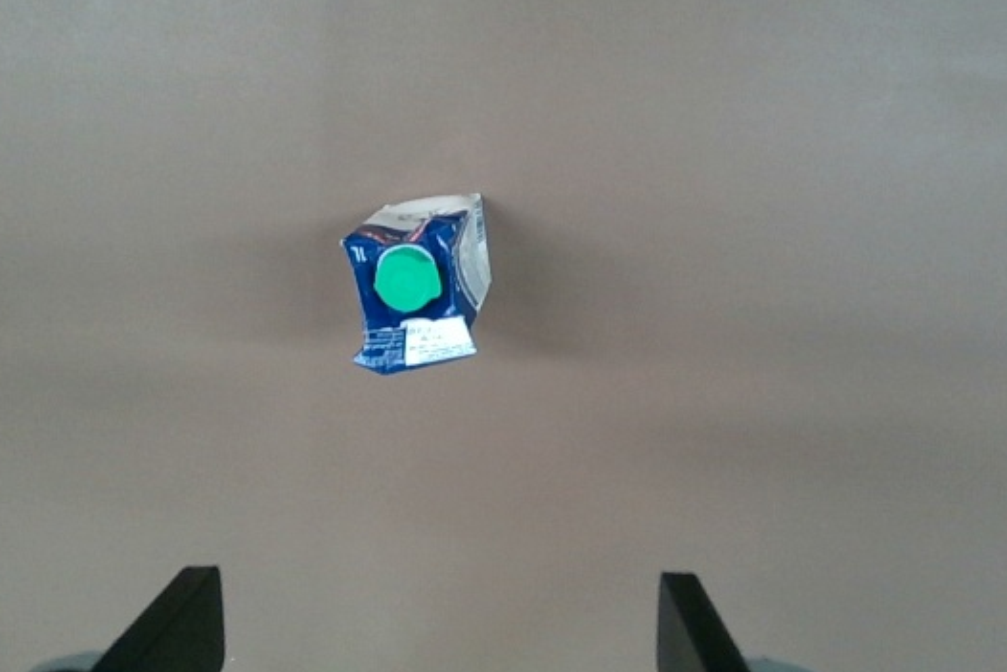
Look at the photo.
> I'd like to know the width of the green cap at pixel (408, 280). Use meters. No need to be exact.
0.04 m, roughly.
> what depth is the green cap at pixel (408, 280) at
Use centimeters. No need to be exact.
40 cm from the camera.
